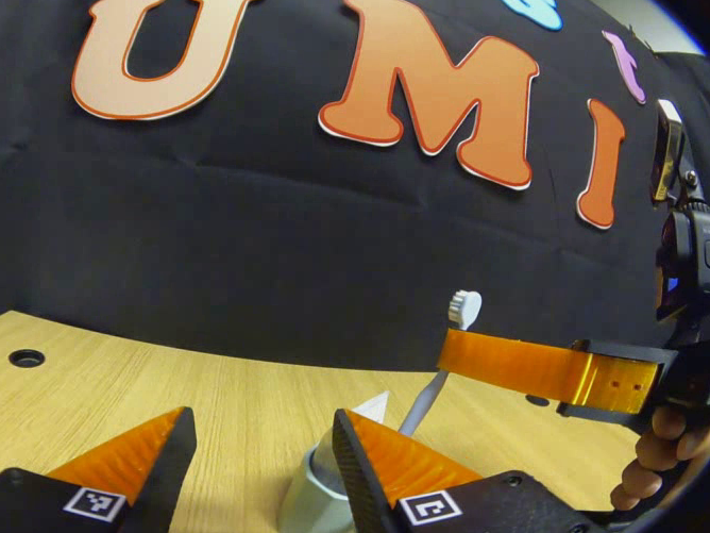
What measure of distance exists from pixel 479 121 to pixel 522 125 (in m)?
0.096

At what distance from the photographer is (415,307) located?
1.852ft

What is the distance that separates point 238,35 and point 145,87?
16.8 centimetres

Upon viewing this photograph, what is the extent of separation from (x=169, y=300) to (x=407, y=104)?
1.641 feet

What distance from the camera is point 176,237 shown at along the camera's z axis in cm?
43.3

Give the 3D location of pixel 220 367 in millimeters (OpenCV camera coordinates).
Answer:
(-194, 174, 458)

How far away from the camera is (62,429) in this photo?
211 mm

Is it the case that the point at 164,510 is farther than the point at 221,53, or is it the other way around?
the point at 221,53

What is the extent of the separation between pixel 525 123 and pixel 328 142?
0.372 m

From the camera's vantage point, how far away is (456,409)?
498 mm

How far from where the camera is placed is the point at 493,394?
22.63 inches

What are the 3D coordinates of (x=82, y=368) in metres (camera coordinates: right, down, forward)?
(-0.350, 0.159, 0.324)

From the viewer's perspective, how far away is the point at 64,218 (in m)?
0.369

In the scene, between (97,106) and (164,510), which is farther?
(97,106)

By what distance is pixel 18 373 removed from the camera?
0.247 m

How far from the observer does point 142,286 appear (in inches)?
17.06

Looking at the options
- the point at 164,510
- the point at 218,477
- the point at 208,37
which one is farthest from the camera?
the point at 208,37

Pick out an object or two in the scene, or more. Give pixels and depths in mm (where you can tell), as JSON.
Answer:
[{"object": "cup", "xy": [315, 513]}, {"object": "tabletop", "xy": [6, 412], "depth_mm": 182}]
